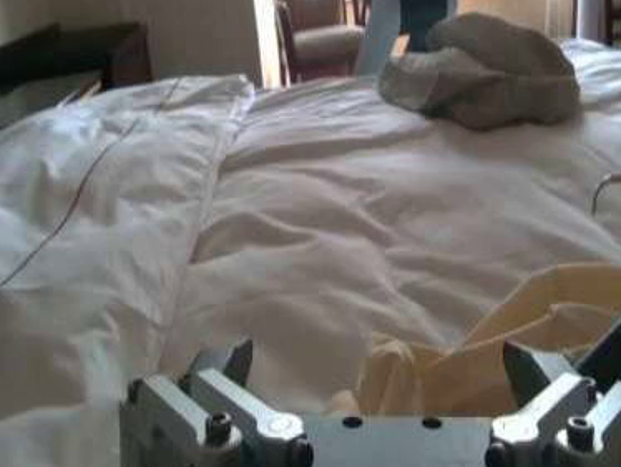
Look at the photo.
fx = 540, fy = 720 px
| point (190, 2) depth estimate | 3.09 meters. |
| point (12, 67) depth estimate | 2.27 meters. |
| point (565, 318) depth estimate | 0.50 meters. |
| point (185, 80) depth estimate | 1.46 meters. |
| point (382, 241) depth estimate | 0.72 meters. |
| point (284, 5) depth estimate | 3.25 meters. |
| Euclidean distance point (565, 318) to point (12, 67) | 2.36 meters. |
